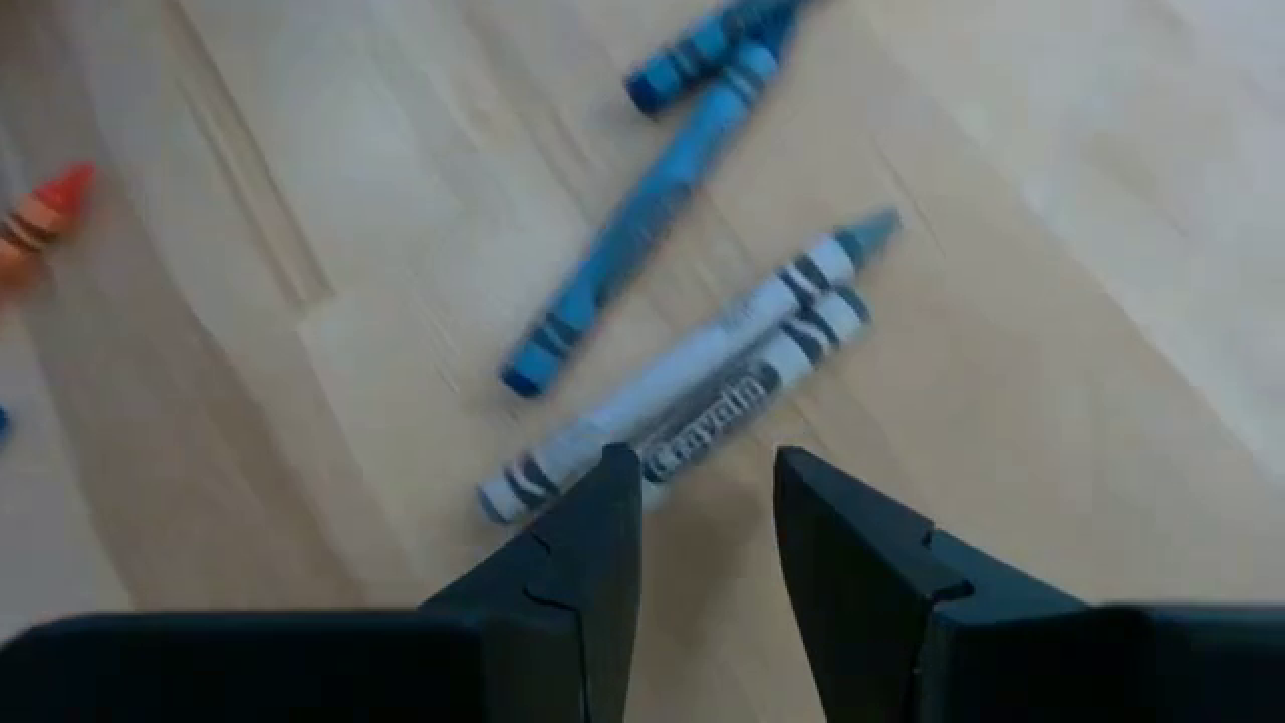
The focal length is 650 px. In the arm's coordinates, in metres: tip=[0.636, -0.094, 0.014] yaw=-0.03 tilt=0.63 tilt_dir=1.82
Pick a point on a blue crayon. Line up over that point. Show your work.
Blue crayon: at (639, 221)
Where the gripper would land: (723, 475)
Error right in the picture ≈ -0.014 m
Error up in the picture ≈ 0.047 m
Picture right, in the arm's axes = (cos(yaw), sin(yaw)) = (cos(-0.03), sin(-0.03)) = (1.000, -0.030)
Picture up, in the arm's axes = (-sin(yaw), cos(yaw)) = (0.030, 1.000)
Move = error right · picture right + error up · picture up = -0.014 · (1.000, -0.030) + 0.047 · (0.030, 1.000) = (-0.013, 0.047) m
Goal = tip + move = (0.636, -0.094) + (-0.013, 0.047) = (0.623, -0.047) m
Length of the move = √((-0.013)² + 0.047²) = 0.049 m
Lined up before the move (within 0.02 m)? 0.049 ≥ 0.02, so no
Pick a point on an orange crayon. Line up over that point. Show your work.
Orange crayon: at (47, 211)
Where the gripper would land: (723, 475)
Error right in the picture ≈ -0.152 m
Error up in the picture ≈ 0.058 m
Picture right, in the arm's axes = (cos(yaw), sin(yaw)) = (cos(-0.03), sin(-0.03)) = (1.000, -0.030)
Picture up, in the arm's axes = (-sin(yaw), cos(yaw)) = (0.030, 1.000)
Move = error right · picture right + error up · picture up = -0.152 · (1.000, -0.030) + 0.058 · (0.030, 1.000) = (-0.150, 0.063) m
Goal = tip + move = (0.636, -0.094) + (-0.150, 0.063) = (0.486, -0.031) m
Length of the move = √((-0.150)² + 0.063²) = 0.163 m
Lined up before the move (within 0.02 m)? 0.163 ≥ 0.02, so no
